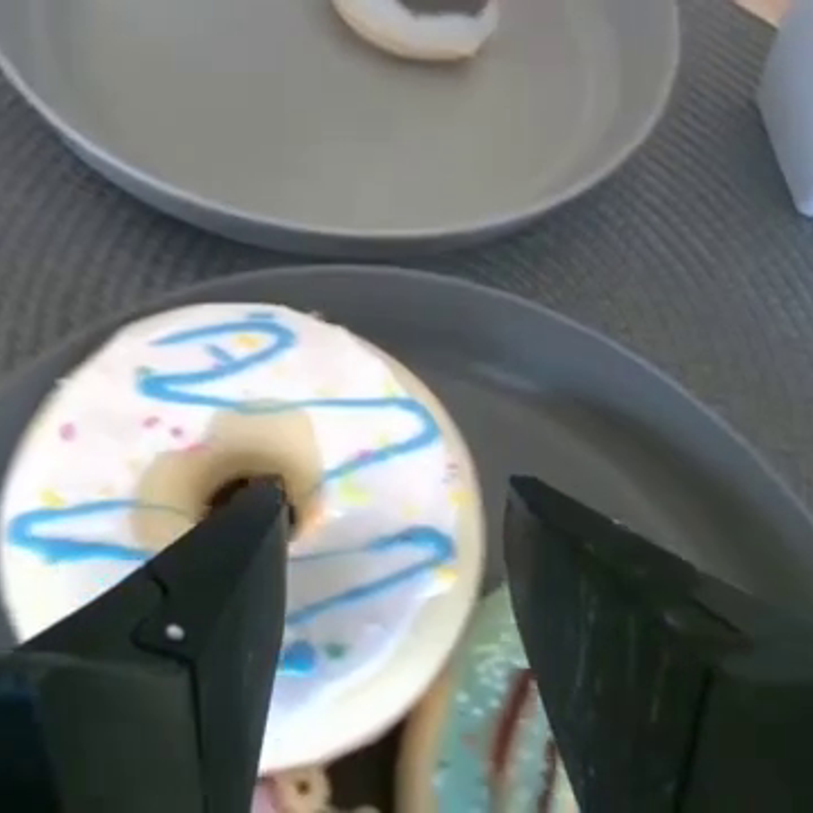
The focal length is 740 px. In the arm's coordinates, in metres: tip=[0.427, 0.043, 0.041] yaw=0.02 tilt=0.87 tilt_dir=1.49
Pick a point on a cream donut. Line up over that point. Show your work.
Cream donut: at (226, 394)
Spot straight below the gripper: (390, 538)
Error right in the image ≈ -0.026 m
Error up in the image ≈ 0.026 m
Image right, in the arm's axes = (cos(yaw), sin(yaw)) = (cos(0.02), sin(0.02)) = (1.000, 0.020)
Image up, in the arm's axes = (-sin(yaw), cos(yaw)) = (-0.020, 1.000)
Move = error right × image right + error up × image up = -0.026 × (1.000, 0.020) + 0.026 × (-0.020, 1.000) = (-0.027, 0.025) m
Goal = tip + move = (0.427, 0.043) + (-0.027, 0.025) = (0.400, 0.068) m
Distance to move = √((-0.027)² + 0.025²) = 0.037 m
Lined up already (within 0.02 m)? 0.037 ≥ 0.02, so no
